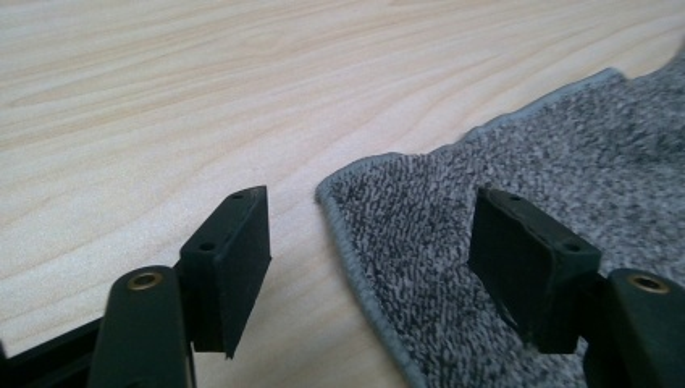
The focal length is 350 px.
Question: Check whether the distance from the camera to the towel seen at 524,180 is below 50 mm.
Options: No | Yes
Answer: No

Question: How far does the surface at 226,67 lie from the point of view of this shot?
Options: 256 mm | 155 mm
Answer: 155 mm

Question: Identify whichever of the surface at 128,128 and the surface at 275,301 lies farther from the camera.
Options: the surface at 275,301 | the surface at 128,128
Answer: the surface at 128,128

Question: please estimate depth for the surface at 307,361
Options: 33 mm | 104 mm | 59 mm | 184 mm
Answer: 104 mm

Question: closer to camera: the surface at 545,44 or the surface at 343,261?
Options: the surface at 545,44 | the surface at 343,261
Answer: the surface at 343,261

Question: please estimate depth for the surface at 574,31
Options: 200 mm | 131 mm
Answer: 200 mm

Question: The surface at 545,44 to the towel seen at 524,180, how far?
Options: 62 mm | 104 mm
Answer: 104 mm

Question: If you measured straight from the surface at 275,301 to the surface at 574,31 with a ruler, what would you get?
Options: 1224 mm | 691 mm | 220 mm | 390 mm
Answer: 220 mm

